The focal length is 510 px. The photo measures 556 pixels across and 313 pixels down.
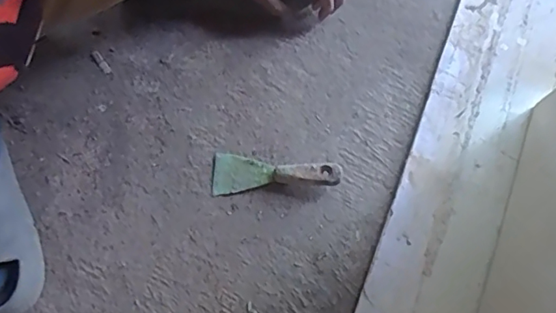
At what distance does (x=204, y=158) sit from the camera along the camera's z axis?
0.657 metres

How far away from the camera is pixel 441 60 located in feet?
2.414

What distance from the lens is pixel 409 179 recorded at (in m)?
0.647

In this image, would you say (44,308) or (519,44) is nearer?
(44,308)

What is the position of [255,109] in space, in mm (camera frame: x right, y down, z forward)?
(-31, -63, 692)

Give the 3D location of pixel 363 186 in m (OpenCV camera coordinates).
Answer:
(0.110, 0.039, 0.653)

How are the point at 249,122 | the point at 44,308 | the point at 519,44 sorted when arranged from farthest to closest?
the point at 519,44 → the point at 249,122 → the point at 44,308

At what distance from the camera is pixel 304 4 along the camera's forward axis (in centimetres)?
76.6

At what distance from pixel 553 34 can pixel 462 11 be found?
13.9 cm

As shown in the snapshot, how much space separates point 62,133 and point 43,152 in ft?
0.116

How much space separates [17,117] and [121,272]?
0.915 feet

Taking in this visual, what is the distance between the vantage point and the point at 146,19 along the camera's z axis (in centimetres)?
76.7

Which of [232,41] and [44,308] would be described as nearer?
[44,308]

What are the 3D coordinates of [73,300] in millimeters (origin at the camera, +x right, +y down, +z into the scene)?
(-231, 163, 576)

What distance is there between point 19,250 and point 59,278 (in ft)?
0.187

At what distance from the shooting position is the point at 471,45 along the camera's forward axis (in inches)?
29.18

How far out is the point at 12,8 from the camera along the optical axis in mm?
316

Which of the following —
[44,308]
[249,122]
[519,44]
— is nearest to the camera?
[44,308]

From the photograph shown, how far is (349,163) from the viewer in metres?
0.665

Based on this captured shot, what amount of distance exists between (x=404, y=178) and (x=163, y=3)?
0.437 m

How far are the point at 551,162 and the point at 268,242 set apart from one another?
41.4 cm

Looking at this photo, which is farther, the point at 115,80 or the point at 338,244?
the point at 115,80

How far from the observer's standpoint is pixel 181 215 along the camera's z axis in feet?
2.052
